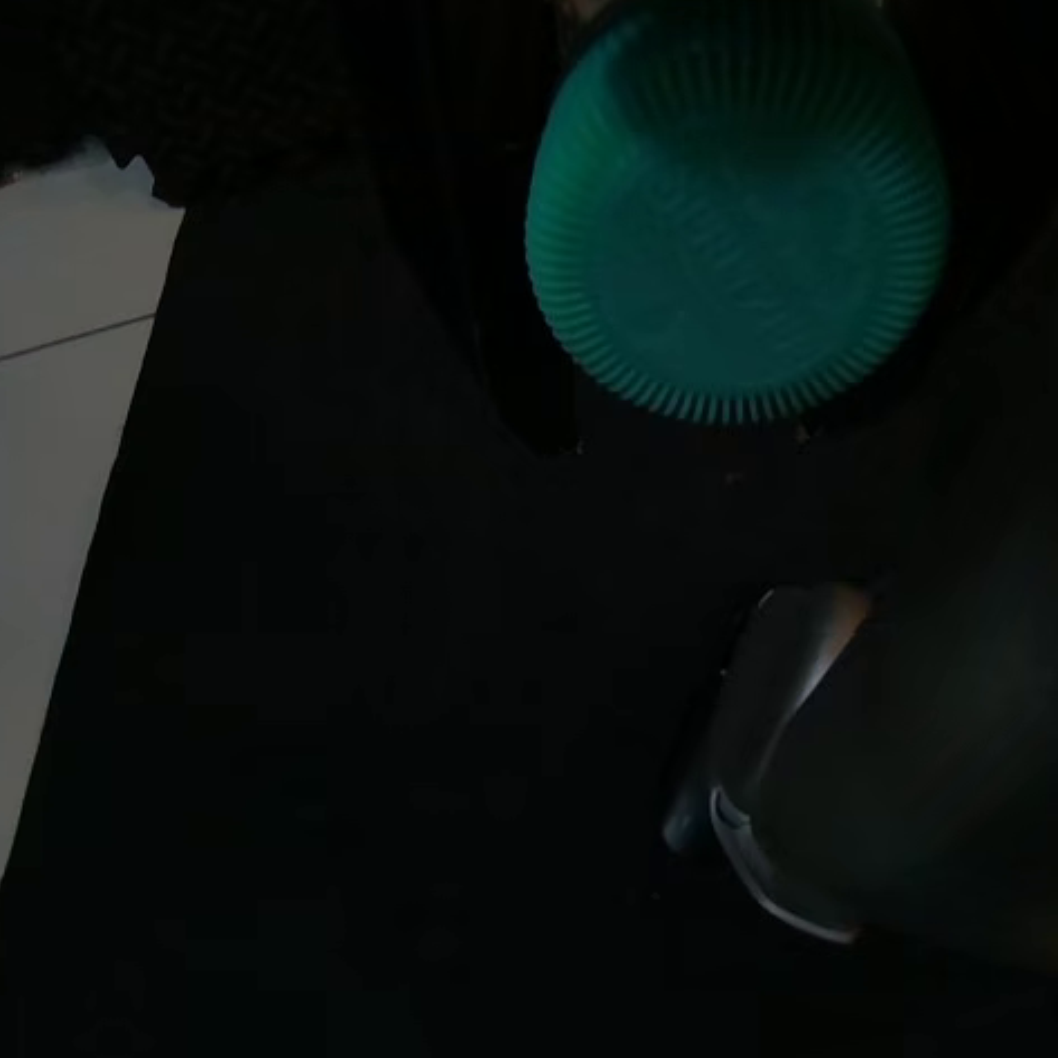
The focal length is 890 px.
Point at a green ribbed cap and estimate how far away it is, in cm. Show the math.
Position in the image: (737, 204)
Edge pixels: (529, 206), (949, 206)
Apparent size = 949 - 529 = 420 px
Real size ~ 3.2 cm
Distance = focal length * real size / apparent size = 890 * 3.2 / 420 = 6.8 cm
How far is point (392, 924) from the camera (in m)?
0.53
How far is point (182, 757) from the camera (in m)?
0.57
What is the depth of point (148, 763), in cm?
57.1
